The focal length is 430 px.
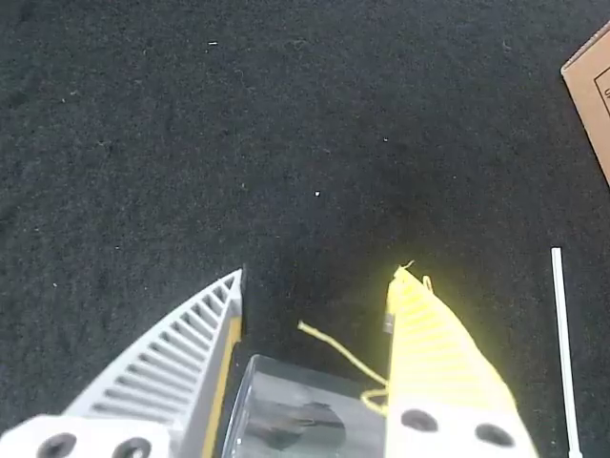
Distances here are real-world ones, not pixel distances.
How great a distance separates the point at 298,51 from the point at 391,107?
60 millimetres

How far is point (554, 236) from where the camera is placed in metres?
0.216

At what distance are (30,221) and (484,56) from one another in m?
0.256

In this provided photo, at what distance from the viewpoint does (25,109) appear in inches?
8.09

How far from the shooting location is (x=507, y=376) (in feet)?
0.611

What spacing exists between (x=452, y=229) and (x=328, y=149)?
72 millimetres

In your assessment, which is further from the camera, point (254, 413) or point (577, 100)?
point (577, 100)

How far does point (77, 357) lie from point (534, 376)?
189 millimetres

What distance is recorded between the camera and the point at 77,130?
205 mm

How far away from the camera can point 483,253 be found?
207mm

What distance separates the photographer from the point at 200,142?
0.210 m

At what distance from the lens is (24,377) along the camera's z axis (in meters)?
0.163

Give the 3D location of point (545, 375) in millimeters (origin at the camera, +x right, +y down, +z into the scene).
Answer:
(109, 65, 188)

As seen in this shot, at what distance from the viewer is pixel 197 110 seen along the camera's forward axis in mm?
217

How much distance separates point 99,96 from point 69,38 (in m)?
0.041

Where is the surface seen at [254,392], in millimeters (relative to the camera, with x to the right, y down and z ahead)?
(-15, 65, 168)

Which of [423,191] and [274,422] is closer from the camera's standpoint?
[274,422]

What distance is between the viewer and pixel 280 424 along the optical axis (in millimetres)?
163

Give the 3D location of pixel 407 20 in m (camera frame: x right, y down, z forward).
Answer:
(0.068, -0.123, 0.261)

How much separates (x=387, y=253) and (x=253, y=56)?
0.418 ft

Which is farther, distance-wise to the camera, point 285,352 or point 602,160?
point 602,160
